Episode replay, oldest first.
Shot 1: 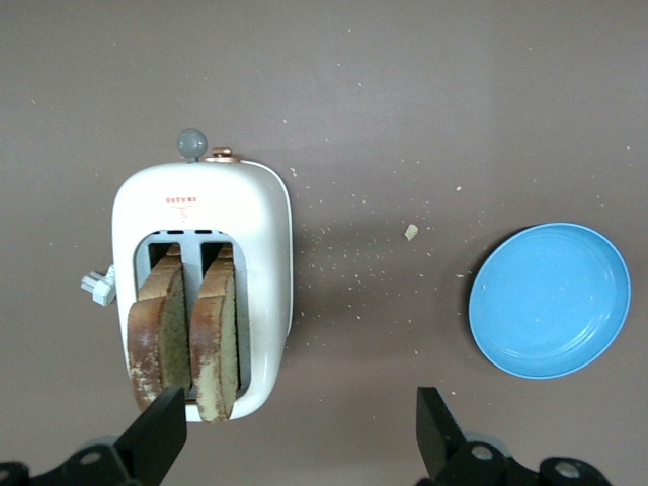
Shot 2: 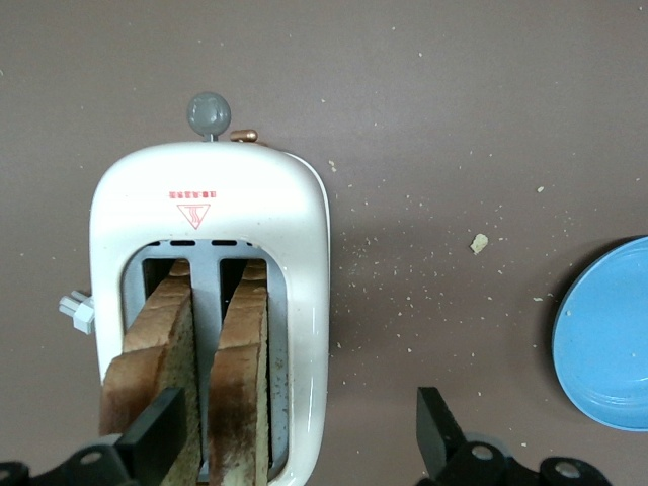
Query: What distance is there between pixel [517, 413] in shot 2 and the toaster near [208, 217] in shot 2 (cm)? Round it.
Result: 38 cm
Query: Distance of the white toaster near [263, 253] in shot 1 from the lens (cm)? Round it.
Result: 31 cm
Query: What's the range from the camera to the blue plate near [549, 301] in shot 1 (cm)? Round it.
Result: 49 cm
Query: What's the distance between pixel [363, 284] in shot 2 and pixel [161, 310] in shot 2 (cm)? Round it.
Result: 22 cm
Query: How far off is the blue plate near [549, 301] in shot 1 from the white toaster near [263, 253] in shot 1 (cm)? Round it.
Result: 38 cm
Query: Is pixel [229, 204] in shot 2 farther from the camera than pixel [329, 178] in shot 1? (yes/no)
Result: no
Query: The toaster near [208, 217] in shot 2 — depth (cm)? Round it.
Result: 20 cm
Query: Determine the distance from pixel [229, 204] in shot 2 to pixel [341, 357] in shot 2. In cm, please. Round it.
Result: 24 cm
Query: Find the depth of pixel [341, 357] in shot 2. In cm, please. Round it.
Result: 39 cm
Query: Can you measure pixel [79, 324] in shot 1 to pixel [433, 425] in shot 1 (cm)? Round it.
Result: 50 cm
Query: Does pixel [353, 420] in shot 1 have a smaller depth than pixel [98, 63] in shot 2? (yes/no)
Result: no
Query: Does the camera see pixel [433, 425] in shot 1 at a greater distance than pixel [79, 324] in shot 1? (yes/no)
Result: no
